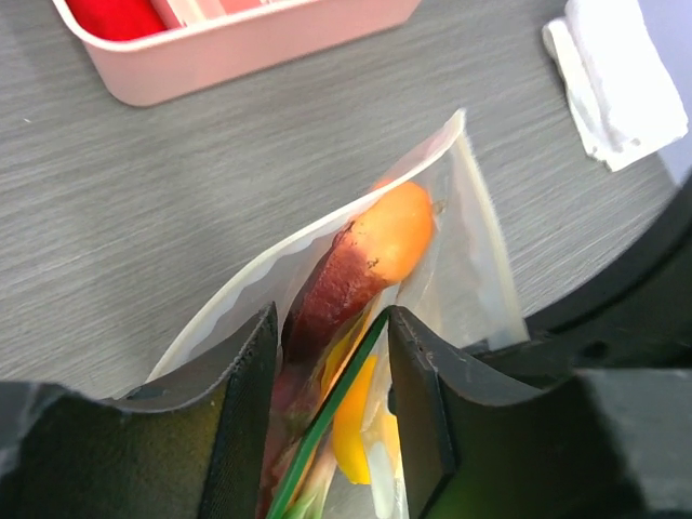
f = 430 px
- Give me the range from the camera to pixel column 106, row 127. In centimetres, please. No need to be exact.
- Roughly 31 cm from the viewpoint.
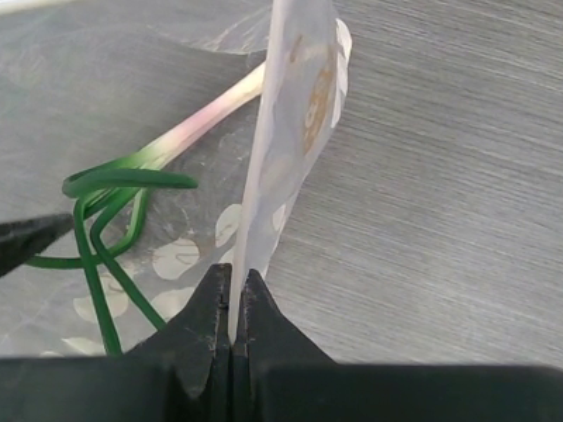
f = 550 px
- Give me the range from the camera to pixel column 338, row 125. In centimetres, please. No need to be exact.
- Roughly 34 cm from the viewpoint.
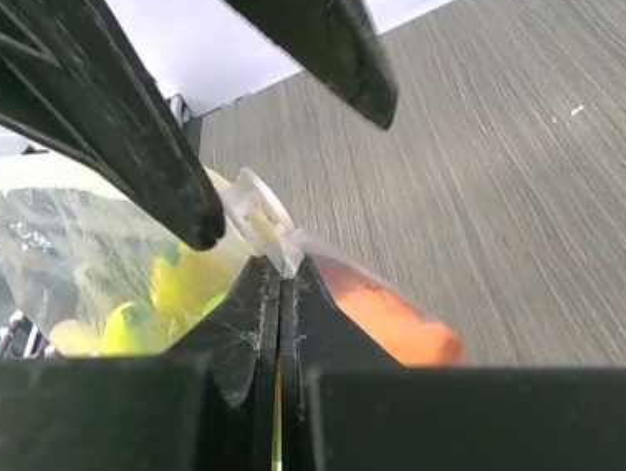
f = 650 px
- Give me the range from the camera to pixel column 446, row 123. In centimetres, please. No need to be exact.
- Roughly 53 cm from the viewpoint.
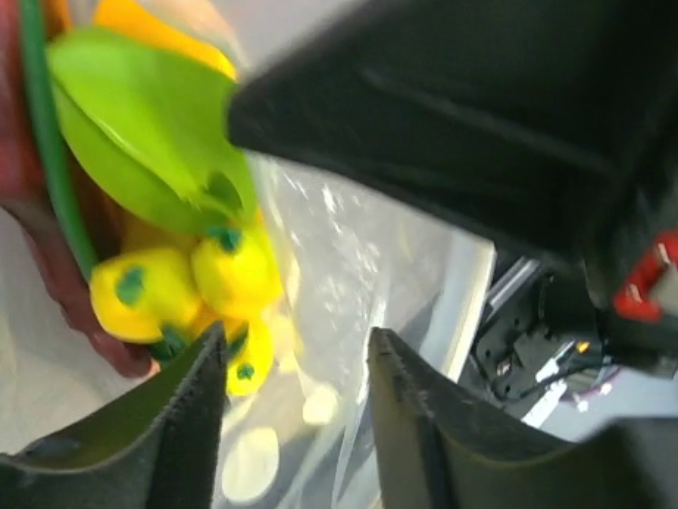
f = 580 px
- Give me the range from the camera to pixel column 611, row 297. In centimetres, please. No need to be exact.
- Roughly 11 cm from the viewpoint.
